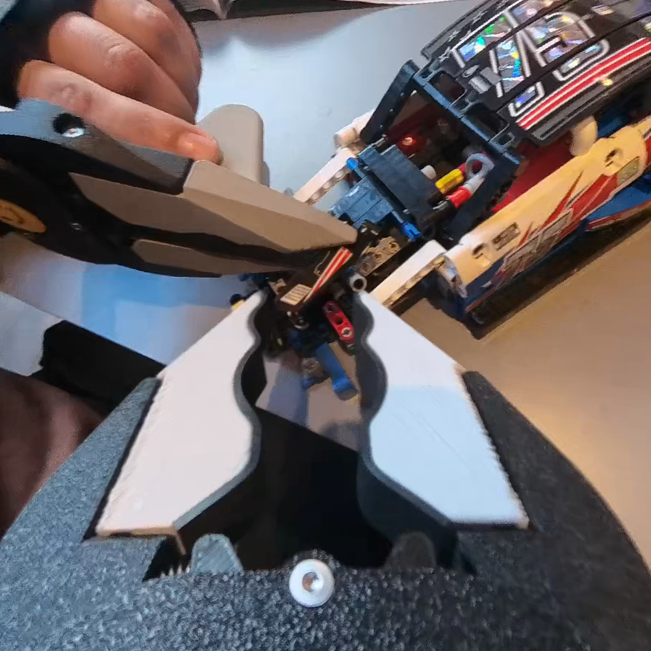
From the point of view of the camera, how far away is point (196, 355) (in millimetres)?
100

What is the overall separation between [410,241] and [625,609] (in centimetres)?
14.7

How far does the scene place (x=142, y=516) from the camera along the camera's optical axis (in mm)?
62

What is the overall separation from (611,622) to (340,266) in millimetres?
124

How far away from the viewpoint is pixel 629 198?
17.6 cm

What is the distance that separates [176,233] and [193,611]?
0.486ft

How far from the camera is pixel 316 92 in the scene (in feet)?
0.92

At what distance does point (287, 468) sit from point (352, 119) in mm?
226

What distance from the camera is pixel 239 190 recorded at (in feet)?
0.45

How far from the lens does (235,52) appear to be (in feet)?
1.04

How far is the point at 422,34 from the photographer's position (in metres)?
0.27

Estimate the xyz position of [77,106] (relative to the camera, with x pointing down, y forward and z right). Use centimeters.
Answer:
(-7.6, 13.3, -8.7)

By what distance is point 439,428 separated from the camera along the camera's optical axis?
0.08m

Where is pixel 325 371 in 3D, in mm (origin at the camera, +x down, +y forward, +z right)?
(23, 195, -1)

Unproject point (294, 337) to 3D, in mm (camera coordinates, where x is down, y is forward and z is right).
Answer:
(6, 196, -17)

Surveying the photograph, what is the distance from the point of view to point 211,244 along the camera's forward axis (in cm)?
16.6

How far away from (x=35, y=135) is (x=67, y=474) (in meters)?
0.11

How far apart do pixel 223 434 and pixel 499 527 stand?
2.06 inches
